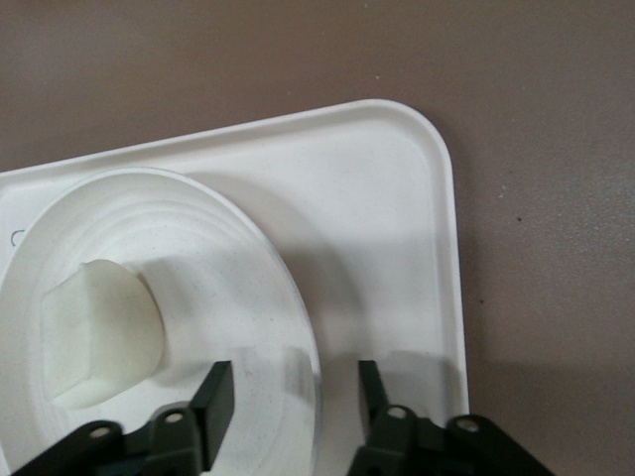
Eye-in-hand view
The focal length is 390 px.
1. At what distance from the camera does the tray at (397, 238) appear?
Options: 165 millimeters | 315 millimeters
165 millimeters
2. Please give distance of the spot at pixel (68, 342) from the bun at (99, 332). No need to be exact.
14 millimeters
3. I want to know how far the spot at pixel (202, 440) is from the camera.
Options: 123 millimeters | 70 millimeters | 39 millimeters
123 millimeters
4. The spot at pixel (290, 117) and the tray at (397, 238): distance?
Options: 36 millimeters | 153 millimeters | 74 millimeters | 18 millimeters
74 millimeters
